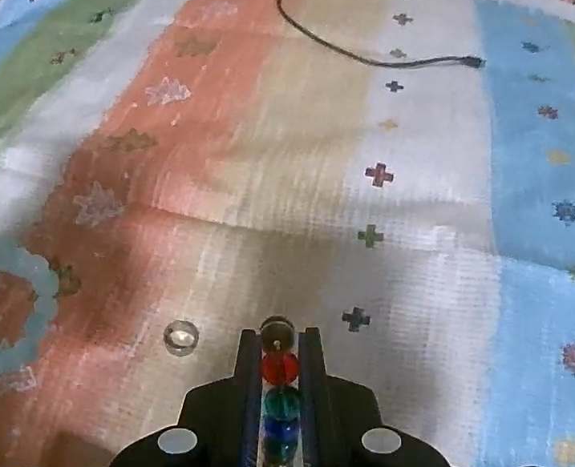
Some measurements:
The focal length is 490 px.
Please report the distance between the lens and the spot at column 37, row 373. 0.250 m
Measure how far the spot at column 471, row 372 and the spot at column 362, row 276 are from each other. 0.087 m
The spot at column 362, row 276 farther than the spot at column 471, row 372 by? 0.041 m
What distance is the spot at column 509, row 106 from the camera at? 0.388 m
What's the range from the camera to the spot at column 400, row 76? 0.410 m
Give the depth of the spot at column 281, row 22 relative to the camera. 0.461 m
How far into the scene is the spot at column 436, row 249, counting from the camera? 0.296 m
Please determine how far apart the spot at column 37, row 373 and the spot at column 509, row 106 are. 0.411 m
